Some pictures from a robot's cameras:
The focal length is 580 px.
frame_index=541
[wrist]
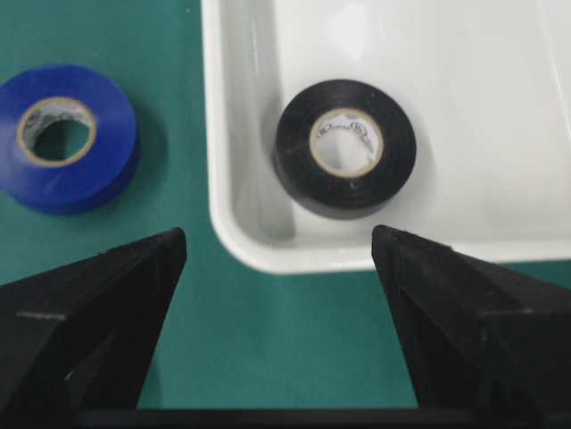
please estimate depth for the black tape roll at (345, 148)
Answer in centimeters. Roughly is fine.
31 cm
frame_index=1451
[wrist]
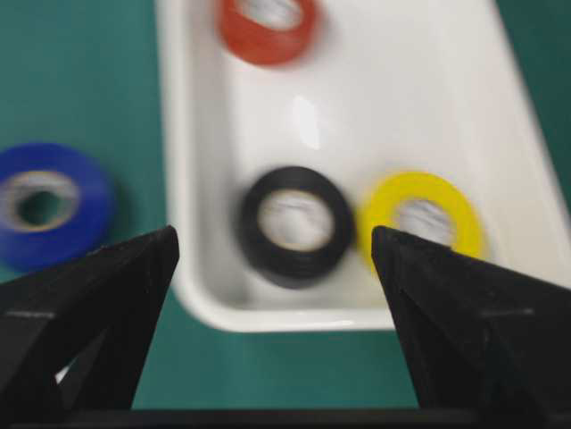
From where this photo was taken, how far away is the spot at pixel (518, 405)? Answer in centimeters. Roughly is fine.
8 cm
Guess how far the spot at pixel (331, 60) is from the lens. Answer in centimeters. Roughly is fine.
41 cm
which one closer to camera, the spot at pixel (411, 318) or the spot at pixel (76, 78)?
the spot at pixel (411, 318)
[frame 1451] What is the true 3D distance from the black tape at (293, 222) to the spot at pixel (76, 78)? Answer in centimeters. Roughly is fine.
17 cm
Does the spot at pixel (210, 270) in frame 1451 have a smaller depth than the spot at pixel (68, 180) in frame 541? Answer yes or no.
no
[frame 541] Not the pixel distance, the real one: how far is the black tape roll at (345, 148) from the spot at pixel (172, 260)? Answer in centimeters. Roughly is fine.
18 cm
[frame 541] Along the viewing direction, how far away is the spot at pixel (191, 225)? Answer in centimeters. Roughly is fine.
29 cm
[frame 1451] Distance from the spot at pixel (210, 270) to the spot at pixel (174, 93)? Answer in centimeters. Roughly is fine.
10 cm
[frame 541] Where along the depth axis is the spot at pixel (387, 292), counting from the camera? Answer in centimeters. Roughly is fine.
14 cm
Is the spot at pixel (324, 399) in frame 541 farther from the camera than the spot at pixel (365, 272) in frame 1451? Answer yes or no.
no
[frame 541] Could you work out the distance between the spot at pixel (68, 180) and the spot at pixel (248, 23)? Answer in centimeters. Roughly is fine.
13 cm
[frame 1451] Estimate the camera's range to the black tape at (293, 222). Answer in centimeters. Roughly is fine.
35 cm
